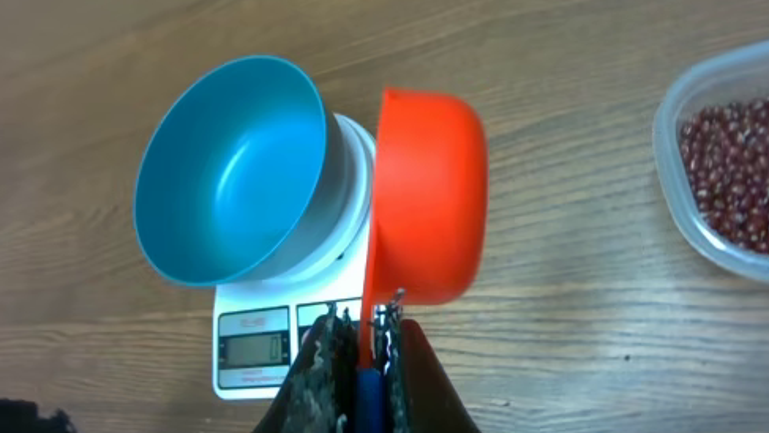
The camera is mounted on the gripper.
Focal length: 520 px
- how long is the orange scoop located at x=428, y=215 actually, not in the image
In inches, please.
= 2
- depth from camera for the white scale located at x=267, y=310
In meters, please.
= 0.39
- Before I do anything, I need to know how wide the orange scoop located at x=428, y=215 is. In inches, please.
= 1
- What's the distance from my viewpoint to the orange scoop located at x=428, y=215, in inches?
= 4
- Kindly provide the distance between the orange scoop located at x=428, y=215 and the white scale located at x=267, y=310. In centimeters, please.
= 31
